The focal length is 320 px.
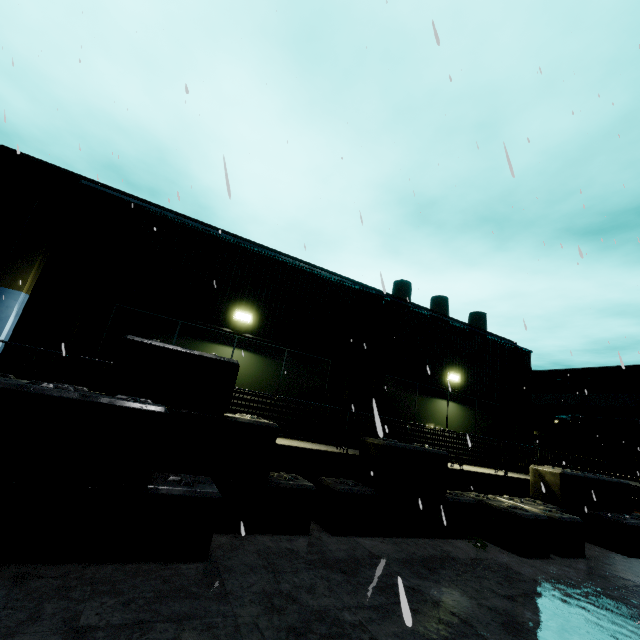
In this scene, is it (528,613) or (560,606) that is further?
(560,606)

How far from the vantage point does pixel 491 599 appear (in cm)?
464

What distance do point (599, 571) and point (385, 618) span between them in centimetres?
636

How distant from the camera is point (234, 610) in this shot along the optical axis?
3.36 metres

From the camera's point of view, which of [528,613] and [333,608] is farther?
[528,613]

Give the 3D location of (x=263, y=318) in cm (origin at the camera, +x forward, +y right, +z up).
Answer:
(920, -162, 4)

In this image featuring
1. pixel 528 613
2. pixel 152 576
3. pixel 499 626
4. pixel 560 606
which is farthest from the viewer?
pixel 560 606

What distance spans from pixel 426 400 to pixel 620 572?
19.2ft

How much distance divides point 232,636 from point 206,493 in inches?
69.5

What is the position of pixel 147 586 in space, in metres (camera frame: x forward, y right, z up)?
(3.50, -1.89, -2.92)

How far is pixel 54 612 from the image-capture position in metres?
2.88

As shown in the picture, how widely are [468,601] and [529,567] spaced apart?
291 centimetres

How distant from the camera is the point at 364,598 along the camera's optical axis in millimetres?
4051

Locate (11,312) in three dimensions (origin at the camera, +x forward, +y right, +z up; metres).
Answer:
(12.80, -12.34, 0.30)

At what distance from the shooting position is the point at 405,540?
6.59 meters

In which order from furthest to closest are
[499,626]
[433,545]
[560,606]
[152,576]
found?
[433,545], [560,606], [499,626], [152,576]

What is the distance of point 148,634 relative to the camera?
2.81m

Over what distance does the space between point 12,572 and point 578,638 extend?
6610 mm

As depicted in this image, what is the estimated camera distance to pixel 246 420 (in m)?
5.86

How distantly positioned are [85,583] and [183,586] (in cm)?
99

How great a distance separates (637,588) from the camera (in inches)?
244

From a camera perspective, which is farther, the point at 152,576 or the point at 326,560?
the point at 326,560

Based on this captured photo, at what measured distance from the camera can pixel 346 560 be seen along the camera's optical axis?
5094 mm
